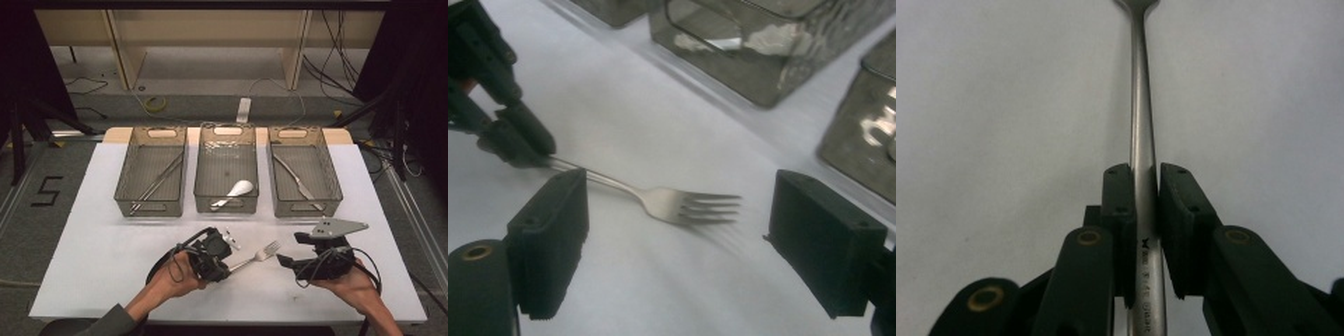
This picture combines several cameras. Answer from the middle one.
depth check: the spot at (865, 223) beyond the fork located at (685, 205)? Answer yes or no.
no
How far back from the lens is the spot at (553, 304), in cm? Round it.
roughly 7 cm
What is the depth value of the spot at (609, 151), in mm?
roughly 232 mm
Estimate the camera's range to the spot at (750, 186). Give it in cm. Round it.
roughly 21 cm
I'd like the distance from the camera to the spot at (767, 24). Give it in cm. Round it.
roughly 20 cm
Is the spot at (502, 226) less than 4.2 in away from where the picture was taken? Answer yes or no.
no
